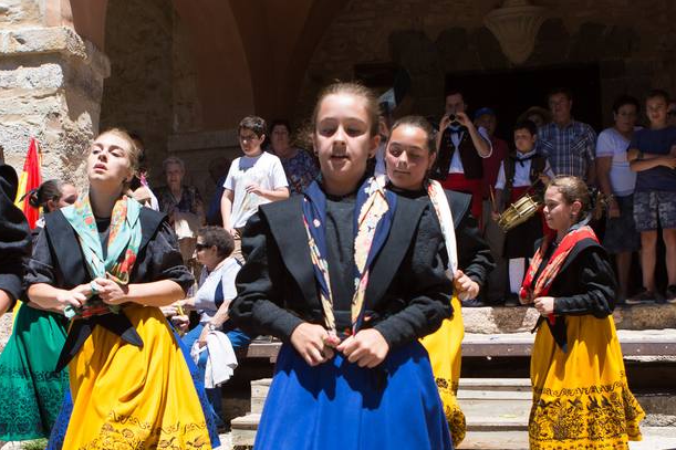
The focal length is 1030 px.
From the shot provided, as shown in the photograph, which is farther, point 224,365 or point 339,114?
point 224,365

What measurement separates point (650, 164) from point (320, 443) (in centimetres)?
657

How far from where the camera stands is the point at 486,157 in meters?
9.27

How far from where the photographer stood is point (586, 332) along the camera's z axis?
203 inches

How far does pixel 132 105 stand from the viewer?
44.3ft

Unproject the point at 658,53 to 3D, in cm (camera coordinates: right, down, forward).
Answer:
(398, -212, 1335)

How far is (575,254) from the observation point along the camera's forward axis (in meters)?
5.08

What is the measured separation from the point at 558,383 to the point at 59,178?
13.3 feet

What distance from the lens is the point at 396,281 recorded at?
2772 millimetres

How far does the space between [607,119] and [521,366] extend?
245 inches

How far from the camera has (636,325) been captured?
8.30 meters

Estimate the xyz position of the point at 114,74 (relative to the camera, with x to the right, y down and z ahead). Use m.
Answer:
(-2.93, -1.96, 13.49)

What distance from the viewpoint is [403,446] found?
2.61 metres

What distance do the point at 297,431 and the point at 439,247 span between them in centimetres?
65

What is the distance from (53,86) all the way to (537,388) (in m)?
4.28

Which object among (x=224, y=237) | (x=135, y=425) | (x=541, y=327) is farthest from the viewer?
(x=224, y=237)

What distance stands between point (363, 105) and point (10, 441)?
160 inches

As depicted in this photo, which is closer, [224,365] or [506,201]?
[224,365]

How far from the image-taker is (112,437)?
11.7ft

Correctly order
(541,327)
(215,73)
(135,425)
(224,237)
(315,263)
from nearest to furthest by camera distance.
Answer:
(315,263) < (135,425) < (541,327) < (224,237) < (215,73)

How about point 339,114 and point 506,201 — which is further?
point 506,201

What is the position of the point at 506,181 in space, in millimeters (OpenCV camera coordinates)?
(1496, -376, 9404)

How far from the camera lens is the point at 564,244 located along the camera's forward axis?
5131mm
